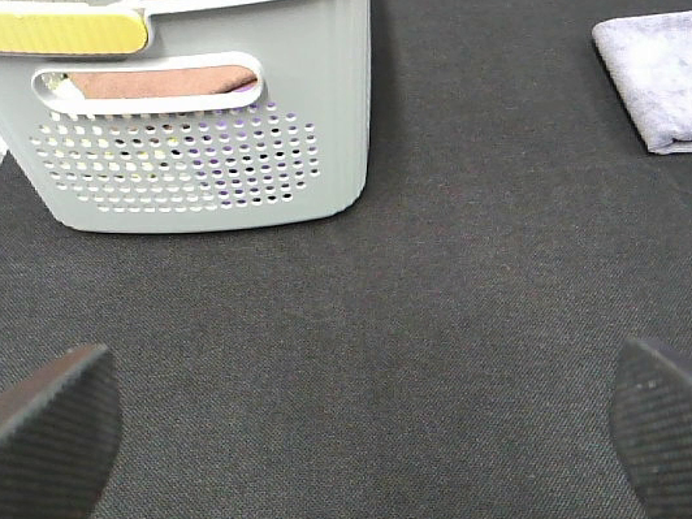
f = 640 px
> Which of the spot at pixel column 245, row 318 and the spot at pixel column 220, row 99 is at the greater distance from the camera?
the spot at pixel column 245, row 318
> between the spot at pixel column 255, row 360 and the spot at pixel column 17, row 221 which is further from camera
the spot at pixel column 17, row 221
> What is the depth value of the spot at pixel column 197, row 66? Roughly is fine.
324 mm
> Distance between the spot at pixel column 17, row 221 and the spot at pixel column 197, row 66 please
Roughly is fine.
227 mm
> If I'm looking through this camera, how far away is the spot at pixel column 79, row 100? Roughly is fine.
351 mm
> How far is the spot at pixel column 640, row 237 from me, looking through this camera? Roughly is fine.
427 mm
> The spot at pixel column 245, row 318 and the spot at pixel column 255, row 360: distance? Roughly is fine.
31 mm
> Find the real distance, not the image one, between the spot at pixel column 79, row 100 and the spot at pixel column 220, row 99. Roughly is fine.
77 mm
